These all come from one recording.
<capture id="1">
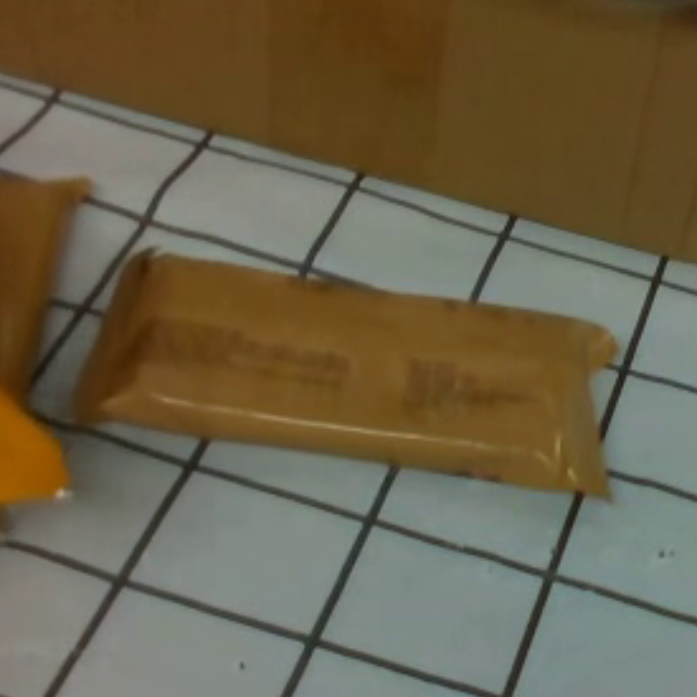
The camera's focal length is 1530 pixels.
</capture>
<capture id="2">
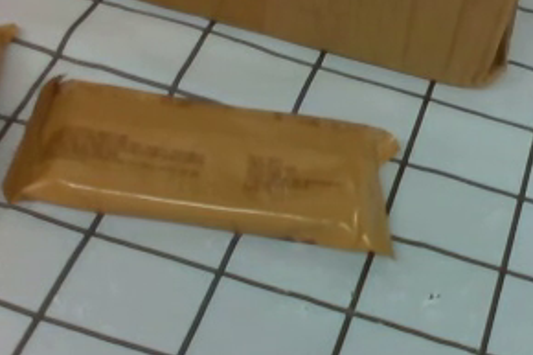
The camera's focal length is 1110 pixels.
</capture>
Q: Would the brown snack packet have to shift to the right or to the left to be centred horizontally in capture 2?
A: right
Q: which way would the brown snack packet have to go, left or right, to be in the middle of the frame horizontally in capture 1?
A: right
